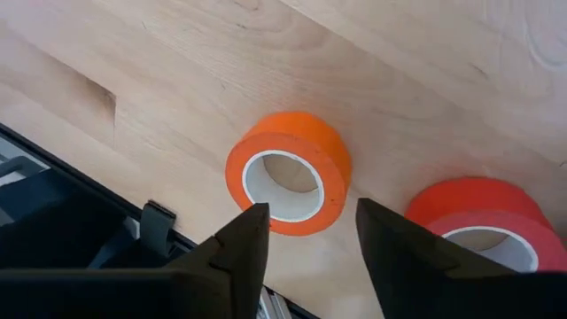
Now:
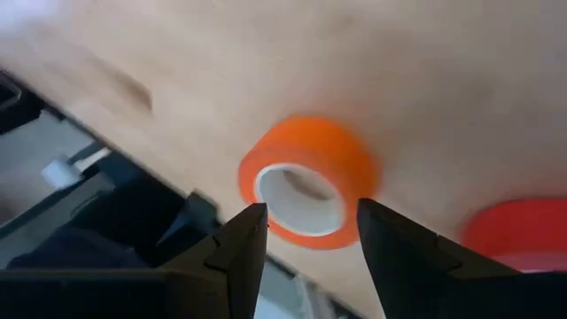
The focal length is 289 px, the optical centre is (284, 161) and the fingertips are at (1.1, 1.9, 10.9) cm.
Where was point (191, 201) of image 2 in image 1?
[145, 213]
